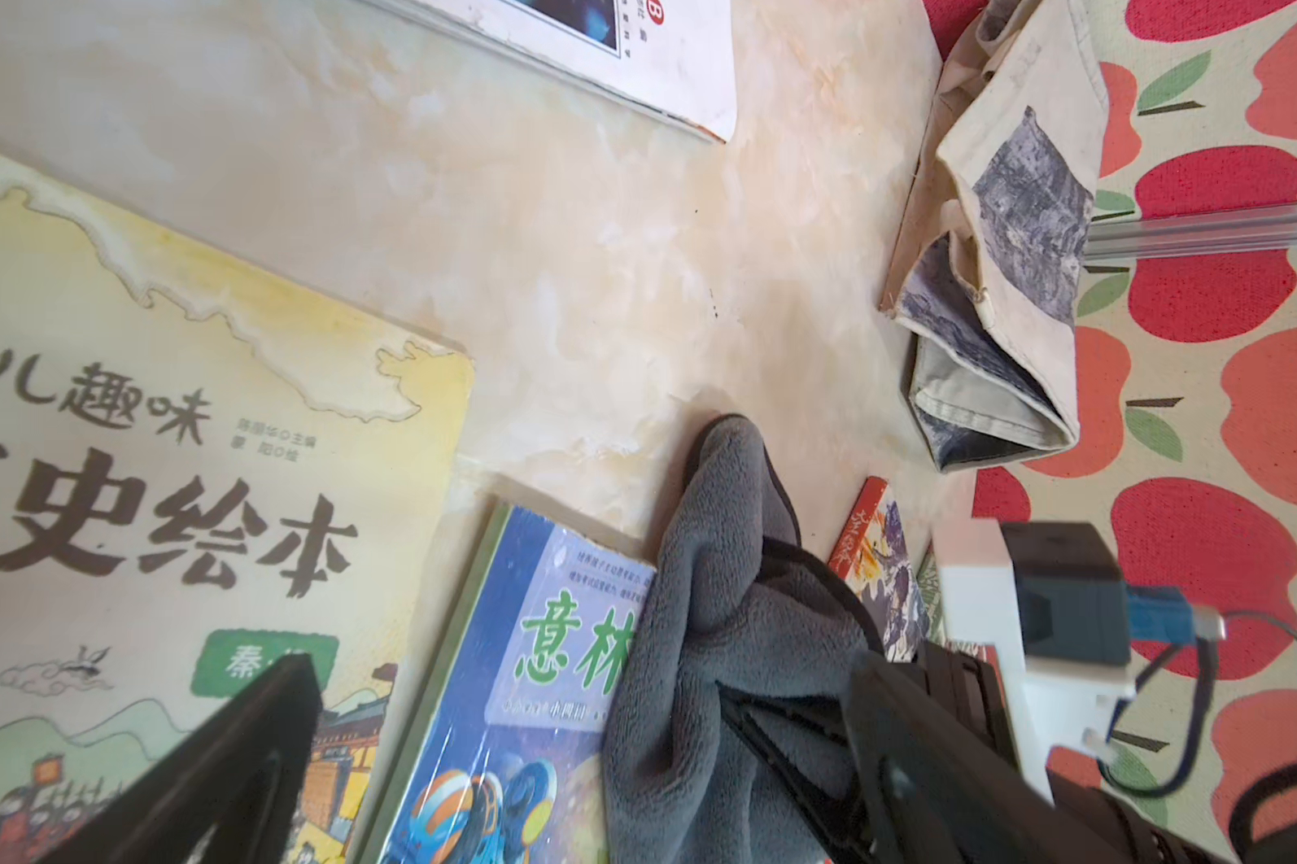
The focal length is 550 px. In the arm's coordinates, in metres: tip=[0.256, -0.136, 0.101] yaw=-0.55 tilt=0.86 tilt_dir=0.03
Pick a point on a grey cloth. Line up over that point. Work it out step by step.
Grey cloth: pixel (745, 621)
Going straight down, the gripper lands at: (380, 550)
Error right in the image ≈ 0.129 m
Error up in the image ≈ -0.050 m
Image right, in the arm's axes = (cos(yaw), sin(yaw)) = (cos(-0.55), sin(-0.55)) = (0.853, -0.523)
Image up, in the arm's axes = (-sin(yaw), cos(yaw)) = (0.523, 0.853)
Move = error right × image right + error up × image up = 0.129 × (0.853, -0.523) + (-0.050) × (0.523, 0.853) = (0.084, -0.110) m
New position = tip + move = (0.256, -0.136) + (0.084, -0.110) = (0.340, -0.246) m
Distance to move = √(0.084² + (-0.110)²) = 0.138 m
Already lined up (within 0.02 m)? 0.138 ≥ 0.02, so no
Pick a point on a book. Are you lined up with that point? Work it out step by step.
Book: pixel (495, 780)
Going straight down, the gripper lands at: (380, 550)
Error right in the image ≈ 0.038 m
Error up in the image ≈ -0.082 m
Image right, in the arm's axes = (cos(yaw), sin(yaw)) = (cos(-0.55), sin(-0.55)) = (0.853, -0.523)
Image up, in the arm's axes = (-sin(yaw), cos(yaw)) = (0.523, 0.853)
Move = error right × image right + error up × image up = 0.038 × (0.853, -0.523) + (-0.082) × (0.523, 0.853) = (-0.010, -0.090) m
New position = tip + move = (0.256, -0.136) + (-0.010, -0.090) = (0.246, -0.226) m
Distance to move = √((-0.010)² + (-0.090)²) = 0.091 m
Lined up (within 0.02 m)? 0.091 ≥ 0.02, so no
